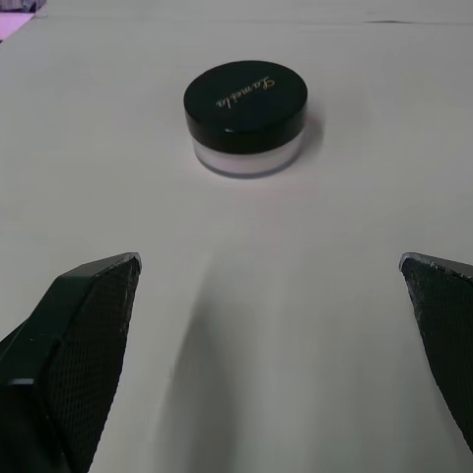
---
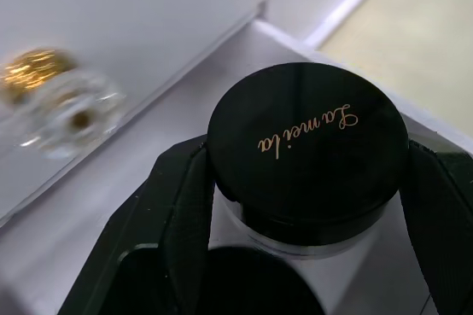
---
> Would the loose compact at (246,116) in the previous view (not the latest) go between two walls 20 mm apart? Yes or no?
no
